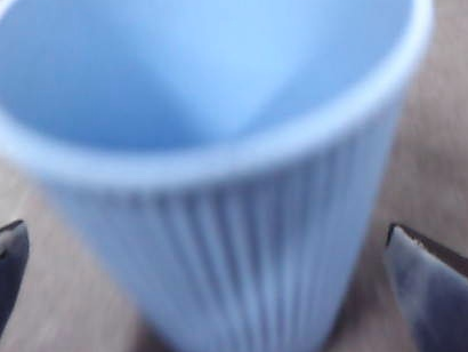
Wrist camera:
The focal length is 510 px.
<question>Distance and direction, both horizontal and vertical, from the gripper's aim to the cup located at (194, 78)? Report lengths in centimetres.</question>
<answer>0.4 left, 3.6 up</answer>
<question>How far past the fingertips, in the pointing direction, is the cup located at (194, 78)? Report lengths in centimetres.</question>
<answer>2.2</answer>
